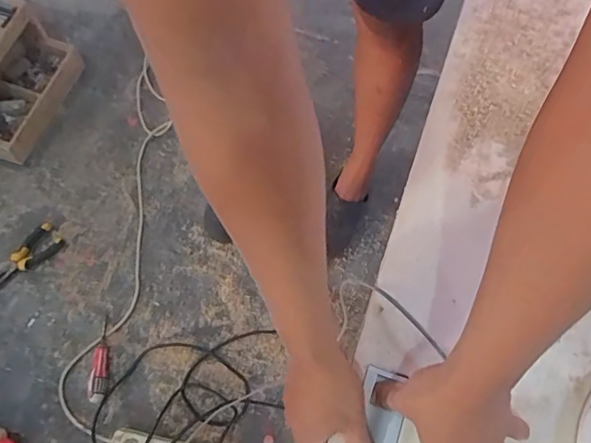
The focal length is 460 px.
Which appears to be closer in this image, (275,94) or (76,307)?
(275,94)

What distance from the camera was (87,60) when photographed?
1.368 metres

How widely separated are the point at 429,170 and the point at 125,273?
2.622 ft

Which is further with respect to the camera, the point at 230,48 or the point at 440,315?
the point at 440,315

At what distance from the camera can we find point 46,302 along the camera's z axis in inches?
42.21

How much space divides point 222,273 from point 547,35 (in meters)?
0.773

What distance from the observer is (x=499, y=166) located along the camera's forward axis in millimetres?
568

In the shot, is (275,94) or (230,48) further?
(275,94)

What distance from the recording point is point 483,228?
53.7 centimetres

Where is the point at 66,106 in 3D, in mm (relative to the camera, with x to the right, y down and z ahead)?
(-614, -301, 1295)

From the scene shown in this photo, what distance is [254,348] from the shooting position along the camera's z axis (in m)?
1.023

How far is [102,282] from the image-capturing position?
1.089m

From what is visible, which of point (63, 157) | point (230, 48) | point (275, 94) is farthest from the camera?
point (63, 157)

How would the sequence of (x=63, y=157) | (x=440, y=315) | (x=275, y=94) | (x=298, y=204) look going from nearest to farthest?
1. (x=275, y=94)
2. (x=298, y=204)
3. (x=440, y=315)
4. (x=63, y=157)

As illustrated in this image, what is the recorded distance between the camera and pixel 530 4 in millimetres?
689

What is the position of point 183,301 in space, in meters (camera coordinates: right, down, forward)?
(-0.262, 0.189, 1.075)

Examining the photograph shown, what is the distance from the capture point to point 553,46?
0.656 meters

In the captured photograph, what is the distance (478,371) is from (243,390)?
75.5 cm

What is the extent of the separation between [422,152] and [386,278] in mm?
174

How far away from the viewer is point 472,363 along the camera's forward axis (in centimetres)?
32.0

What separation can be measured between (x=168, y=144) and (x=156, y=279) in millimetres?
372

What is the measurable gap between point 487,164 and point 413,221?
123 millimetres

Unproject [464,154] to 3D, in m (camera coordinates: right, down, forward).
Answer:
(0.206, -0.080, 0.578)
